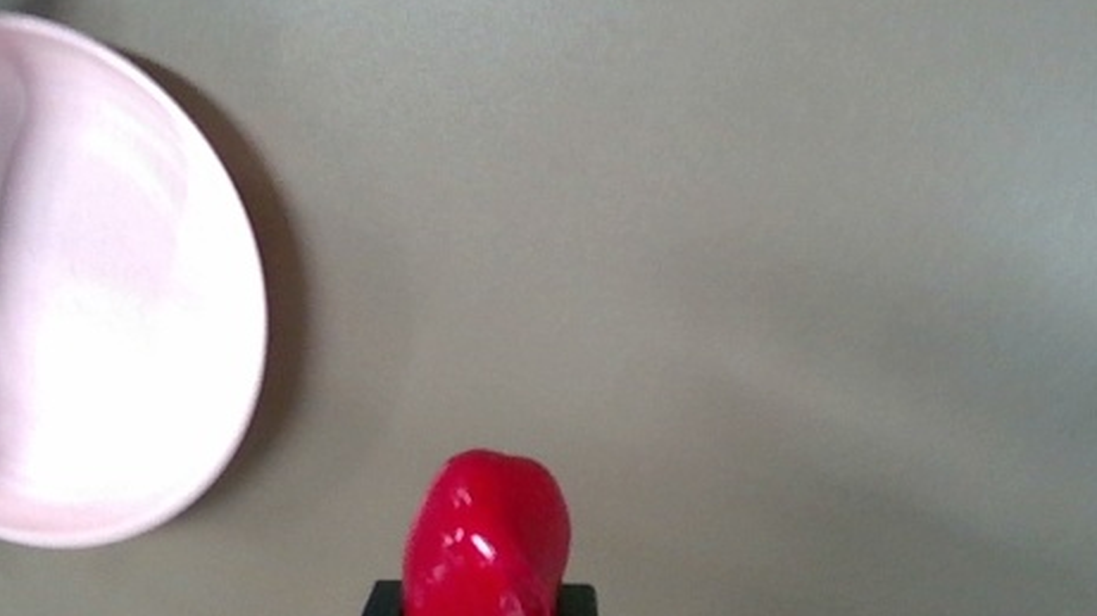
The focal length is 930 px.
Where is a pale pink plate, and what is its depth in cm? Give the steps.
Position in the image: (98, 296)
Opposite edges: (91, 542), (109, 50)
Apparent span = √((109 - 91)² + (542 - 50)²) = 492 px
True span ≈ 18.3 cm
Distance = focal length · true span / apparent span = 930 · 18.3 / 492 = 34.6 cm
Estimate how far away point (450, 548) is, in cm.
13.8
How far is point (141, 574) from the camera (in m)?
0.39
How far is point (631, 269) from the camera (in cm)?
32.8
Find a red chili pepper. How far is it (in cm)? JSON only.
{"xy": [486, 552], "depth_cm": 13.7}
